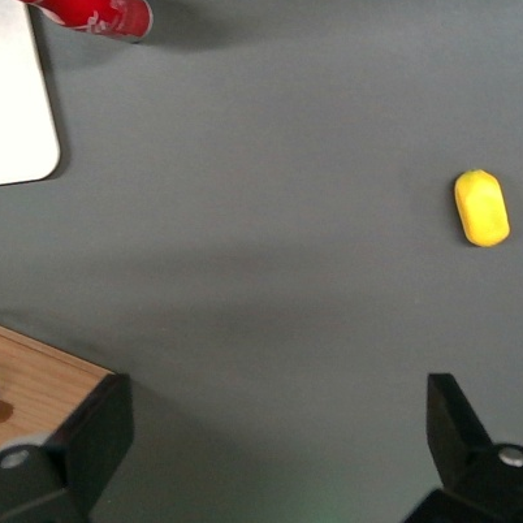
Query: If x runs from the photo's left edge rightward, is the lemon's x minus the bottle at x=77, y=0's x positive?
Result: Yes
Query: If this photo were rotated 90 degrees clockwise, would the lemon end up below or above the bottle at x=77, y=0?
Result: Below
